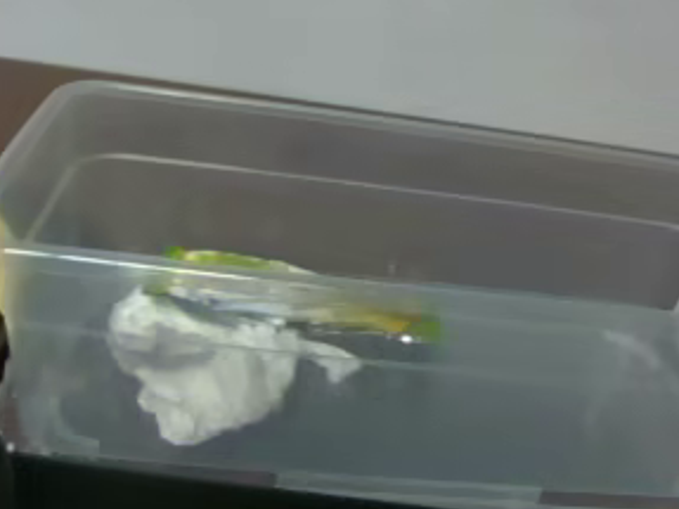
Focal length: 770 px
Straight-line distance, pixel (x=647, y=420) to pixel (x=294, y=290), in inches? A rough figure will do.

around 6 inches

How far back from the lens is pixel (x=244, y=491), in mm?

around 252 millimetres

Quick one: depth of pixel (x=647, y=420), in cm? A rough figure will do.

around 29 centimetres

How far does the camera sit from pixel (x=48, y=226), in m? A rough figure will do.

around 0.30 metres

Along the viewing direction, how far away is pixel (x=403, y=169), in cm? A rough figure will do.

around 36 centimetres

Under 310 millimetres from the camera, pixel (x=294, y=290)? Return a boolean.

true

